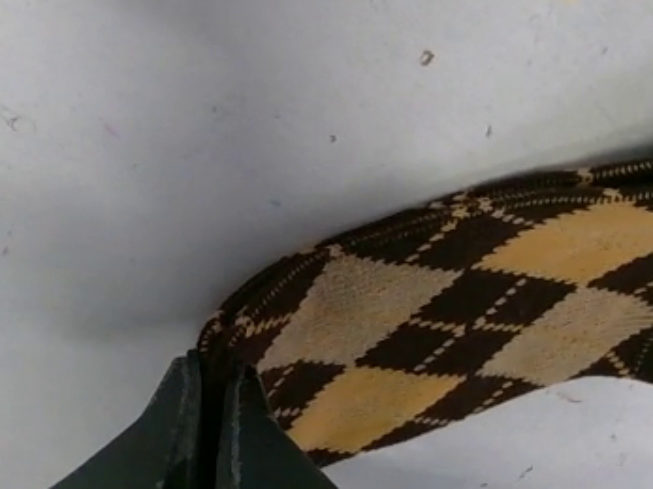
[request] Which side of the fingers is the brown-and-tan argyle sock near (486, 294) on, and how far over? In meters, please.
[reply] Right by 0.062 meters
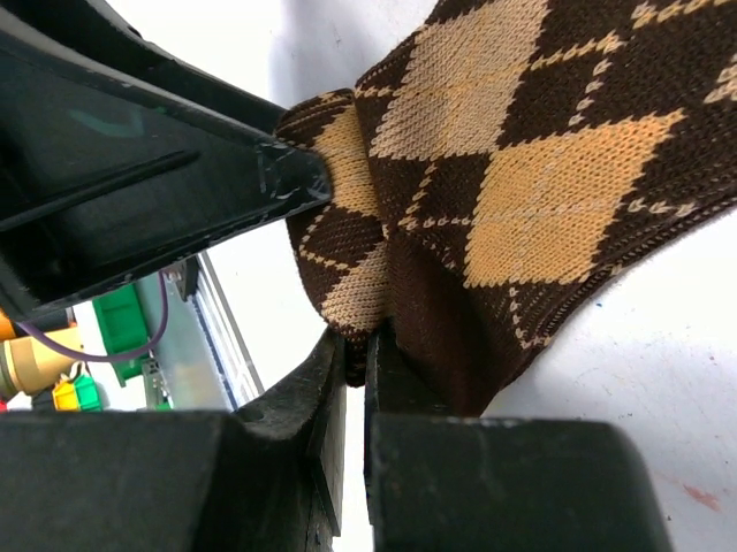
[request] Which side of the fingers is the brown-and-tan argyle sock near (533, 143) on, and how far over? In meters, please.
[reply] Right by 0.038 meters
